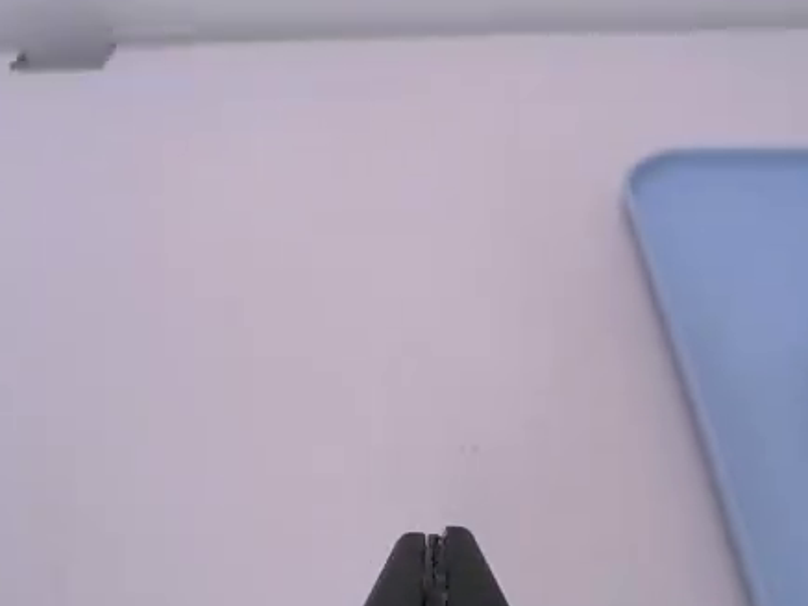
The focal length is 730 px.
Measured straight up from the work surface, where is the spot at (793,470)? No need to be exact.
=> 0 cm
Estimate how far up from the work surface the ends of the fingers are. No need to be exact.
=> 13 cm
